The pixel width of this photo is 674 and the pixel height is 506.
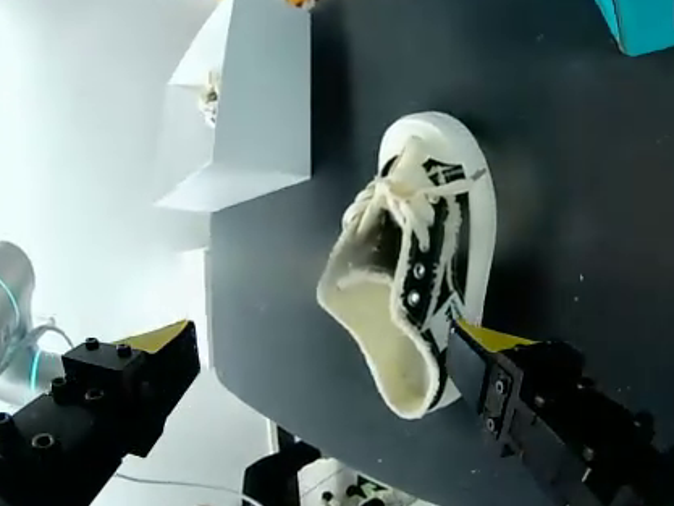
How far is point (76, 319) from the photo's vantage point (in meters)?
1.104

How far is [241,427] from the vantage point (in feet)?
5.097

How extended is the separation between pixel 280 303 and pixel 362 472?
0.274m

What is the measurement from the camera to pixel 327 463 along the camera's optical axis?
151.9 centimetres

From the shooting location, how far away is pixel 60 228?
3.475 feet

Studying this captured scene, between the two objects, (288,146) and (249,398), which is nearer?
(288,146)

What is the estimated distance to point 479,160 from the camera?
0.245 metres

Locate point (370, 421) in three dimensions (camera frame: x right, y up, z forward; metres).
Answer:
(0.040, -0.195, 0.359)

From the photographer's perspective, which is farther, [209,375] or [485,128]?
[209,375]

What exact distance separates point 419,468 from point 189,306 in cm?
118.4

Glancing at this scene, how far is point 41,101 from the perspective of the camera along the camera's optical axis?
93.4 centimetres

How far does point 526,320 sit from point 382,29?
0.351 metres

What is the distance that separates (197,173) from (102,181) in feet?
3.722

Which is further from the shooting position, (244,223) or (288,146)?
(244,223)

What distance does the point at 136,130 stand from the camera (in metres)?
1.255

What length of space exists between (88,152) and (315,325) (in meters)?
1.328

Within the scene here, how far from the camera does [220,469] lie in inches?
57.43

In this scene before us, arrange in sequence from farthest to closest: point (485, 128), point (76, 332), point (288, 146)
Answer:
point (76, 332), point (288, 146), point (485, 128)

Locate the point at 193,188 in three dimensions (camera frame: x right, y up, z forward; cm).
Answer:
(-21.6, 9.3, 47.4)

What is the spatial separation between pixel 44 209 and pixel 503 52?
1.546m

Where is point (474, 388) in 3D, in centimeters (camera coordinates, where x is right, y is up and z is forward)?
(4.1, -4.2, 9.2)

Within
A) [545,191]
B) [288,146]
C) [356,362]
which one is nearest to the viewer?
[545,191]

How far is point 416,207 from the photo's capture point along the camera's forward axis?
226 mm
